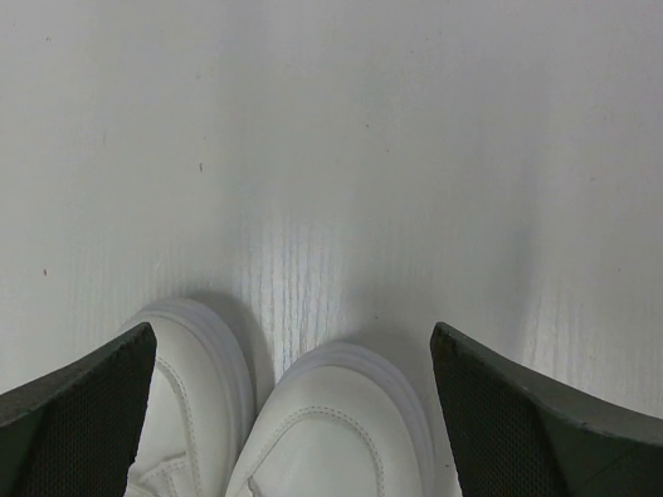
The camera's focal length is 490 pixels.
Q1. Lateral offset direction of the white sneaker at pixel column 328, row 491 relative to the TCP: left or right? Reply in plain English.
A1. Compared with the jaws, the white sneaker at pixel column 328, row 491 is off to the right.

